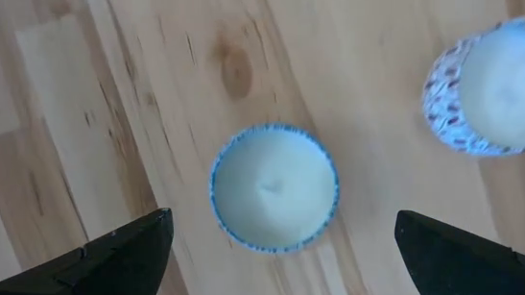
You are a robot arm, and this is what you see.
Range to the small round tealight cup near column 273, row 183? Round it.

15 centimeters.

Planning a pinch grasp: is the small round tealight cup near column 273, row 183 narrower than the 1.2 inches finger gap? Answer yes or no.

No.

